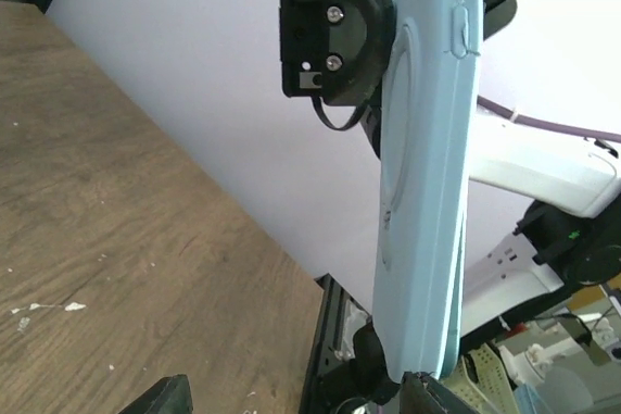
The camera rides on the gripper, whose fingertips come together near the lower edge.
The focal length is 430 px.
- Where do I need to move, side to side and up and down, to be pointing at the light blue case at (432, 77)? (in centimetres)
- right by 3.2cm, then up by 6.5cm
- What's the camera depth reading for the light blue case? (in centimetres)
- 10.0cm
